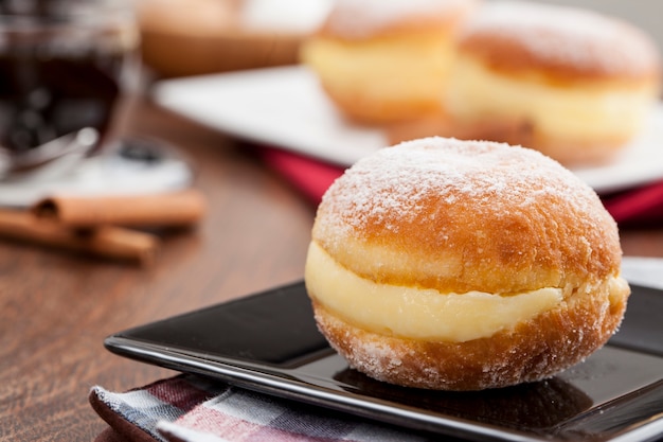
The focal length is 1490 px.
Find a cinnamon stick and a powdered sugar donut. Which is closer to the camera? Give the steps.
Cinnamon stick: at (123, 210), depth ~ 59.9 cm
Powdered sugar donut: at (464, 265), depth ~ 37.7 cm
Compare the depths: 37.7 < 59.9
Answer: powdered sugar donut
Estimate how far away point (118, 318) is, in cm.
49.9
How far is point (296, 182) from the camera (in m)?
0.681
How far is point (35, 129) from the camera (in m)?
0.650
